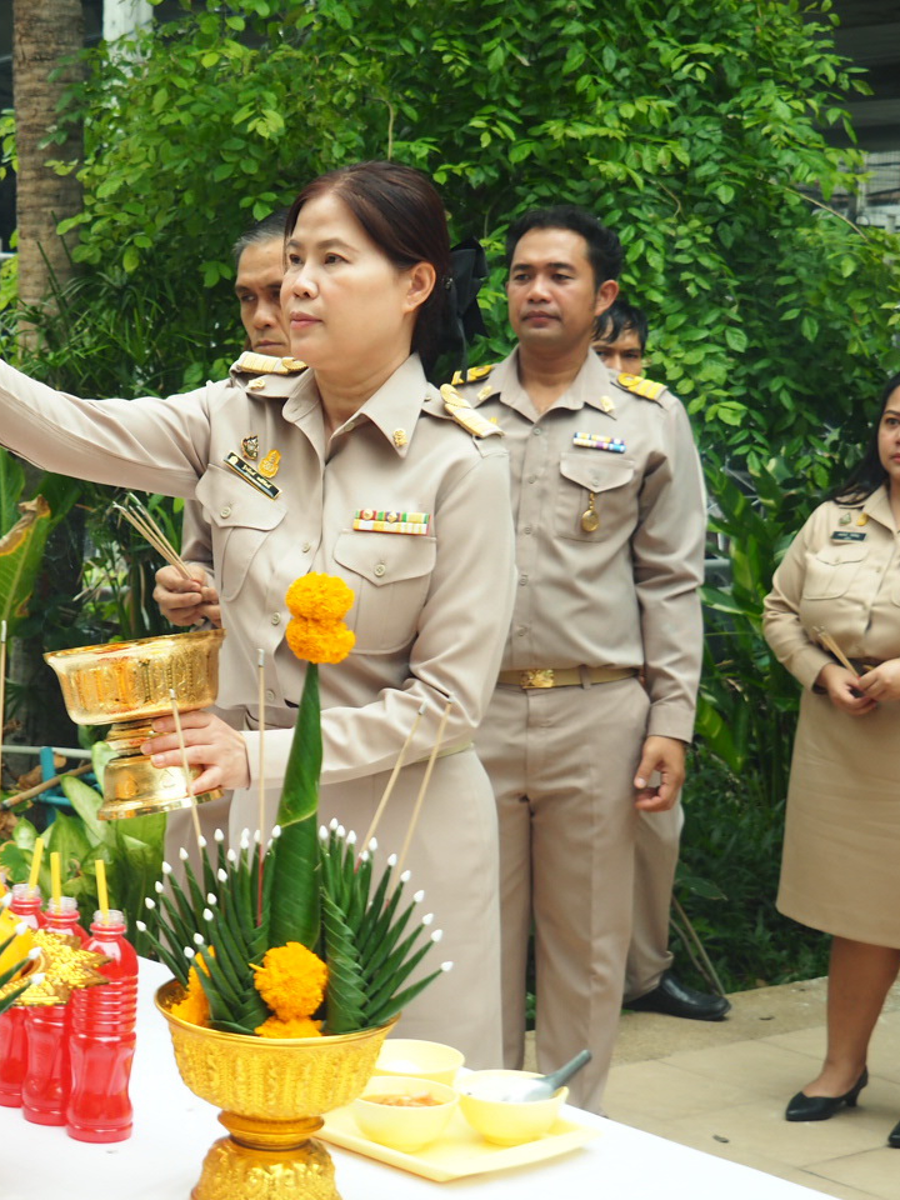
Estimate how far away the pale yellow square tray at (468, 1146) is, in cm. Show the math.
Edge pixels: (319, 1132), (596, 1137)
Actual span ≈ 25.2 cm
Span in the image = √((596 - 319)² + (1137 - 1132)²) = 277 px
Focal length ≈ 1690 px
Depth = focal length × actual span / span in the image = 1690 × 25.2 / 277 = 153.7 cm
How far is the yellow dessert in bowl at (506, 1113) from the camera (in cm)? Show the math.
Edge pixels: (457, 1090), (567, 1090)
Actual span ≈ 10.1 cm
Span in the image = 567 - 457 = 110 px
Depth = focal length × actual span / span in the image = 1690 × 10.1 / 110 = 155.2 cm
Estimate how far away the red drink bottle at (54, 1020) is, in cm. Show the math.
Edge pixels: (63, 897), (40, 1124)
Actual span ≈ 21.5 cm
Span in the image = √((63 - 40)² + (1124 - 897)²) = 228 px
Depth = focal length × actual span / span in the image = 1690 × 21.5 / 228 = 159.4 cm
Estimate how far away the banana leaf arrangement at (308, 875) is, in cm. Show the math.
Edge pixels: (290, 586), (400, 1012)
Actual span ≈ 35.5 cm
Span in the image = √((400 - 290)² + (1012 - 586)²) = 440 px
Depth = focal length × actual span / span in the image = 1690 × 35.5 / 440 = 136.4 cm
